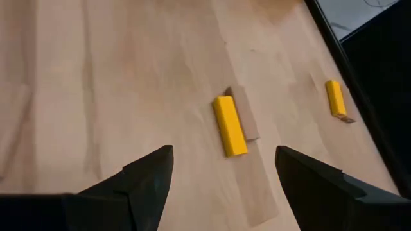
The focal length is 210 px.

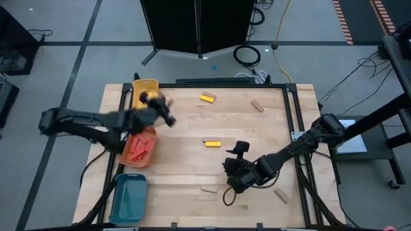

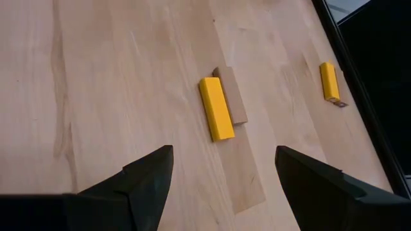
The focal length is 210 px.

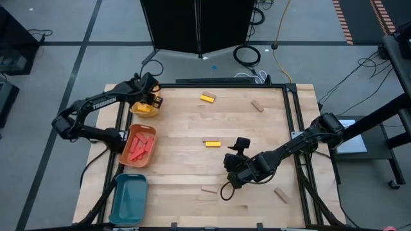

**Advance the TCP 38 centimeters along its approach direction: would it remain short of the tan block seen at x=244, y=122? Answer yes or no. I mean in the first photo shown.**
No

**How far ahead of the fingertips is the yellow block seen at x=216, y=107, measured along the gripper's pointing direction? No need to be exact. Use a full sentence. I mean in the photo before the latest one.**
The forward offset of the yellow block seen at x=216, y=107 from the gripper's fingertips along the tool axis is 13 centimeters.

